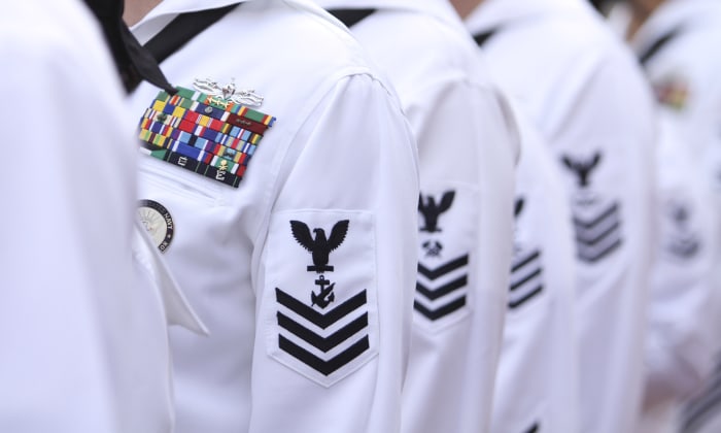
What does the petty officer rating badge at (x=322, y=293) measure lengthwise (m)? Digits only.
0.161
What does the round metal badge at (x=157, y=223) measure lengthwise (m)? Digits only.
0.049
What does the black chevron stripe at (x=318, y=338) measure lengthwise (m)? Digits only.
0.080
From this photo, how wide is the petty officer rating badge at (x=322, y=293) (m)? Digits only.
0.096
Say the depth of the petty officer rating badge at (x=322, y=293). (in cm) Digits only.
167.7
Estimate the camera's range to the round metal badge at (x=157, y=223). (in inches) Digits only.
66.4
